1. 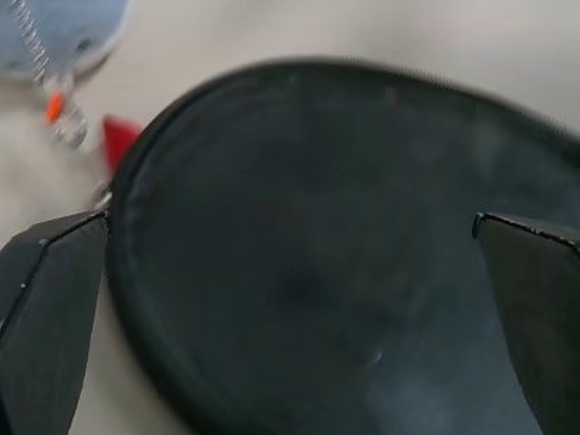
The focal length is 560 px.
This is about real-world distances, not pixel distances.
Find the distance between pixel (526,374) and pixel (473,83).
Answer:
Taking depth into account, pixel (526,374) and pixel (473,83) are 19.6 cm apart.
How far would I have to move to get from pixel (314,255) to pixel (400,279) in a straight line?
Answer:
Taking depth into account, pixel (314,255) and pixel (400,279) are 2.9 cm apart.
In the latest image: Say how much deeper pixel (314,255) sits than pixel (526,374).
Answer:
The offset in depth of pixel (314,255) relative to pixel (526,374) is 9.8 cm.
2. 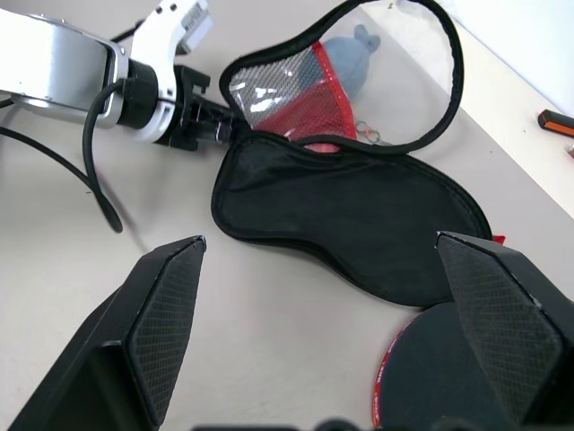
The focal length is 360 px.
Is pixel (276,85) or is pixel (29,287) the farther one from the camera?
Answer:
Of the two, pixel (276,85) and pixel (29,287), the farther is pixel (276,85).
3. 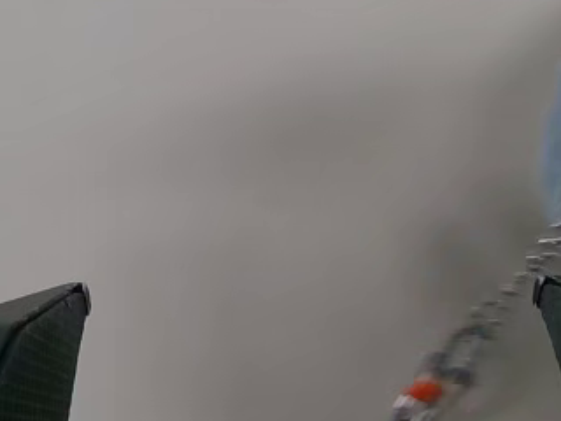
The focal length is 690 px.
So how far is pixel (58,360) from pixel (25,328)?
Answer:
A string stretched from pixel (58,360) to pixel (25,328) would measure 1.4 cm.
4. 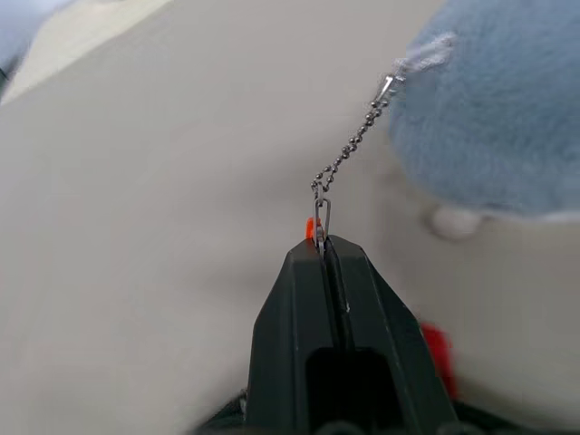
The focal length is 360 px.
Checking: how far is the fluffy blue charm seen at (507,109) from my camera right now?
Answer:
In camera coordinates, the fluffy blue charm seen at (507,109) has a depth of 7.6 cm.
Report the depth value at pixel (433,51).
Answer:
Seen from the camera, pixel (433,51) lies at a depth of 8.9 cm.
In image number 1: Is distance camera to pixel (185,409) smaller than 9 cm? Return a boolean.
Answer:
false
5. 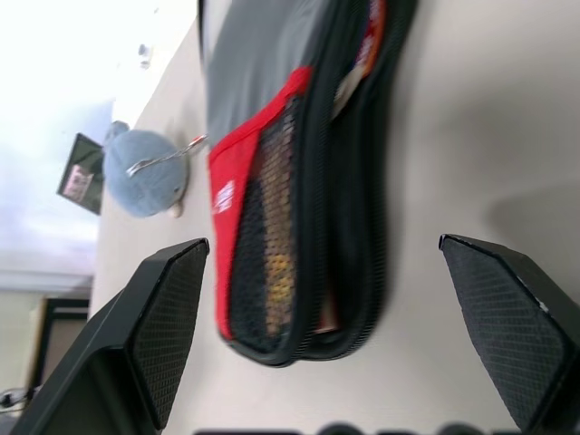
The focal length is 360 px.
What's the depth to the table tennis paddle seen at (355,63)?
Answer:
The camera sees the table tennis paddle seen at (355,63) at a depth of 14.8 cm.
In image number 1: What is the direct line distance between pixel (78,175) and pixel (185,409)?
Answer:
A string stretched from pixel (78,175) to pixel (185,409) would measure 9.4 cm.
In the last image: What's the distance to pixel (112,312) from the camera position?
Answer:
Relative to the camera, pixel (112,312) sits at a depth of 6.5 cm.
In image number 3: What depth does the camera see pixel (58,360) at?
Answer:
The z-distance from the camera to pixel (58,360) is 9.0 cm.
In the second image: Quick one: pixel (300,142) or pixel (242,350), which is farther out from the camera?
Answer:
Out of pixel (242,350) and pixel (300,142), the one further from the camera is pixel (300,142).
